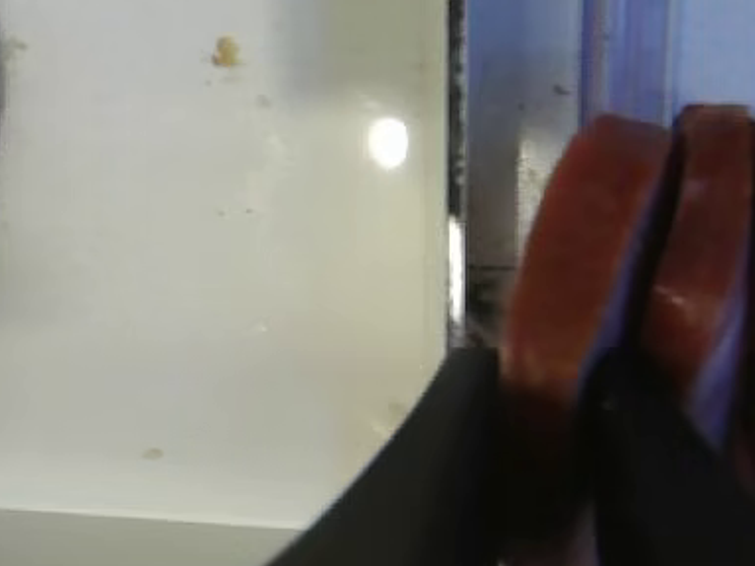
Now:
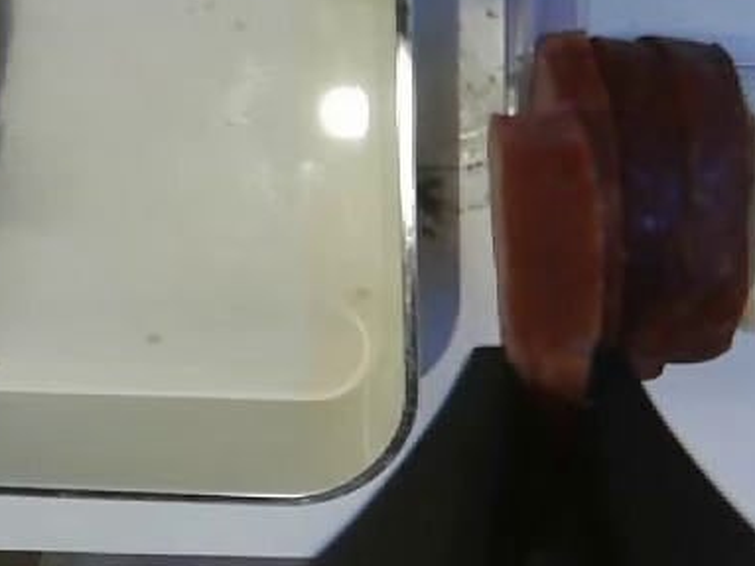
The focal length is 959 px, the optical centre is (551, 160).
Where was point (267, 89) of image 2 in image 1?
[294, 175]
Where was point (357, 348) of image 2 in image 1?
hidden
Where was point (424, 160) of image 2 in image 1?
[475, 259]
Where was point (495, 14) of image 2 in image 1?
[565, 91]
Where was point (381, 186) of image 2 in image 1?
[424, 289]
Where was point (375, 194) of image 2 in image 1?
[417, 298]
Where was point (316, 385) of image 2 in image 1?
hidden
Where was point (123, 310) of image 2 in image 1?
[125, 423]
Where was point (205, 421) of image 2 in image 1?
[215, 555]
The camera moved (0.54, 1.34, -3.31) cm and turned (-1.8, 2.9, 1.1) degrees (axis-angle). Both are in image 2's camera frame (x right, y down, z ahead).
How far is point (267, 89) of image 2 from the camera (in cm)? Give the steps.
Same point in image 1: (294, 175)
Lens distortion: small
Corrected for the turn = (294, 175) rotated by (1.8, -2.9, -1.1) degrees = (241, 150)
Shift in y = 150 - 89 = 61 px
Pixels from centre = 150 - 160 = -10 px
Depth = (focal length * move down - pixels from centre * move ahead) / shift = (959 * 1.34 - (-10) * (-3.31)) / 61 = (1285.06 - 33.1) / 61 = 1251.96 / 61 = 20.5 cm
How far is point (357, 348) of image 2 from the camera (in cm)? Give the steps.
Same point in image 1: hidden, so can't triangulate
Depth by eye ≈ 22.5 cm
